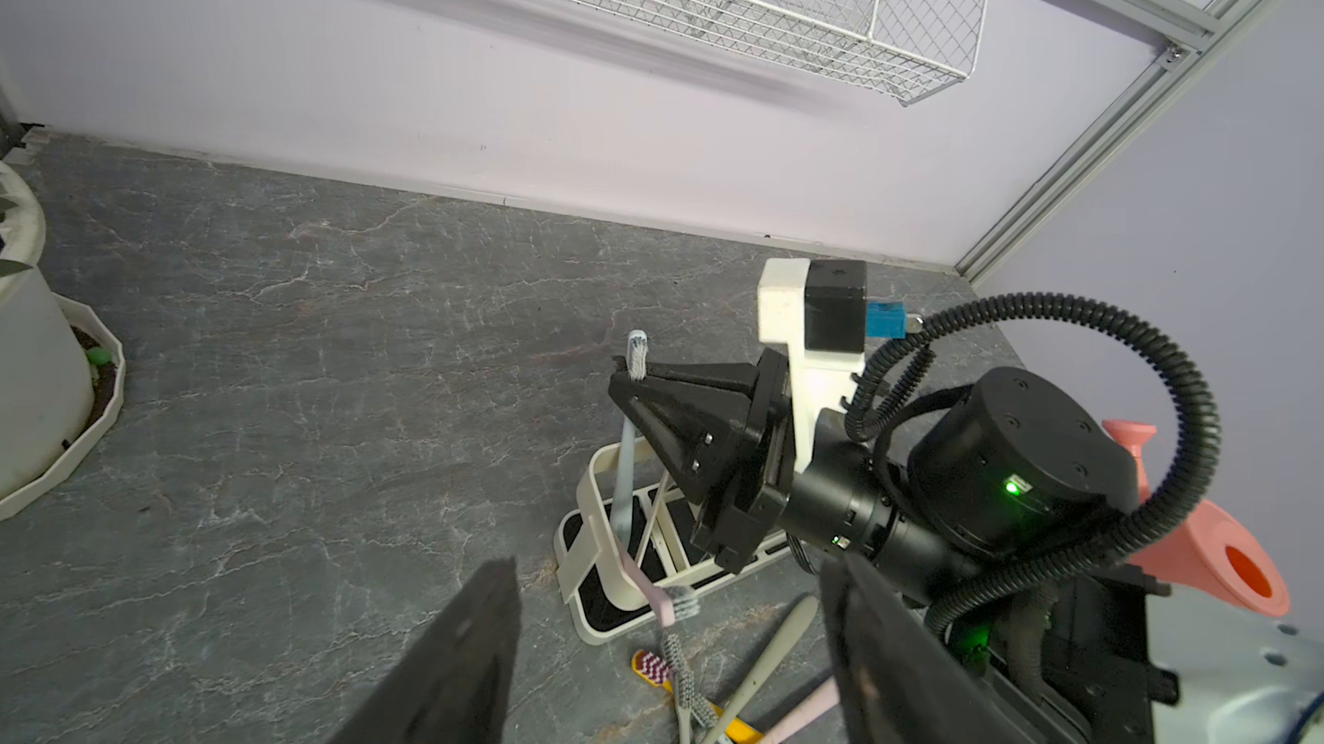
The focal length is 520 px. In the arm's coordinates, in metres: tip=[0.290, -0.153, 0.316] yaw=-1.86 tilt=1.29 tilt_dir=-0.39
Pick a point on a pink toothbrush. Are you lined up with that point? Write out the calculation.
Pink toothbrush: at (659, 599)
Where the gripper would land if lowered vertically: below the picture
Offset right in the picture ≈ 0.069 m
Offset up in the picture ≈ 0.062 m
Picture right, in the arm's axes = (cos(yaw), sin(yaw)) = (cos(-1.86), sin(-1.86)) = (-0.285, -0.958)
Picture up, in the arm's axes = (-sin(yaw), cos(yaw)) = (0.958, -0.285)
Move = offset right × picture right + offset up × picture up = 0.069 × (-0.285, -0.958) + 0.062 × (0.958, -0.285) = (0.040, -0.084) m
Goal = tip + move = (0.290, -0.153) + (0.040, -0.084) = (0.330, -0.237) m
Distance to move = √(0.040² + (-0.084)²) = 0.093 m
Lined up (within 0.02 m)? 0.093 ≥ 0.02, so no
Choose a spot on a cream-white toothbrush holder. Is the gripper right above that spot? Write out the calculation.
Cream-white toothbrush holder: at (596, 559)
Where the gripper would land if lowered vertically: below the picture
Offset right in the picture ≈ 0.040 m
Offset up in the picture ≈ 0.089 m
Picture right, in the arm's axes = (cos(yaw), sin(yaw)) = (cos(-1.86), sin(-1.86)) = (-0.285, -0.958)
Picture up, in the arm's axes = (-sin(yaw), cos(yaw)) = (0.958, -0.285)
Move = offset right × picture right + offset up × picture up = 0.040 × (-0.285, -0.958) + 0.089 × (0.958, -0.285) = (0.074, -0.064) m
Goal = tip + move = (0.290, -0.153) + (0.074, -0.064) = (0.364, -0.217) m
Distance to move = √(0.074² + (-0.064)²) = 0.098 m
Lined up (within 0.02 m)? 0.098 ≥ 0.02, so no
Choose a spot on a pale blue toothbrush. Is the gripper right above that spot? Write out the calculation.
Pale blue toothbrush: at (637, 356)
Where the gripper would land if lowered vertically: below the picture
Offset right in the picture ≈ 0.029 m
Offset up in the picture ≈ 0.154 m
Picture right, in the arm's axes = (cos(yaw), sin(yaw)) = (cos(-1.86), sin(-1.86)) = (-0.285, -0.958)
Picture up, in the arm's axes = (-sin(yaw), cos(yaw)) = (0.958, -0.285)
Move = offset right × picture right + offset up × picture up = 0.029 × (-0.285, -0.958) + 0.154 × (0.958, -0.285) = (0.139, -0.072) m
Goal = tip + move = (0.290, -0.153) + (0.139, -0.072) = (0.429, -0.225) m
Distance to move = √(0.139² + (-0.072)²) = 0.157 m
Lined up (within 0.02 m)? 0.157 ≥ 0.02, so no
